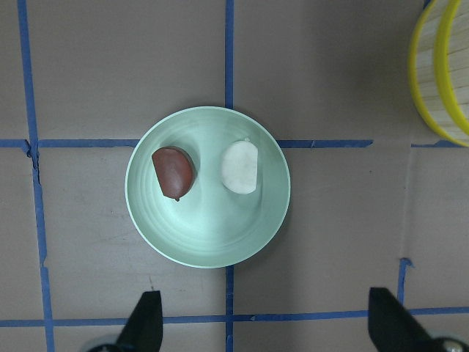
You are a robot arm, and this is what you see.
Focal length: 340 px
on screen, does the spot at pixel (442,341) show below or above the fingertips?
Below.
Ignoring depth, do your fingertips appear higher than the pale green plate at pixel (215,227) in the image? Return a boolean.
False.
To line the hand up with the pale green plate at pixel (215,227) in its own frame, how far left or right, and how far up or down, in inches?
Left 1.6 inches, down 1.6 inches.
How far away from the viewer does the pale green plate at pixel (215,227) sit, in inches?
17.5 inches.
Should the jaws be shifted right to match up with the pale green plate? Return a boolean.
False
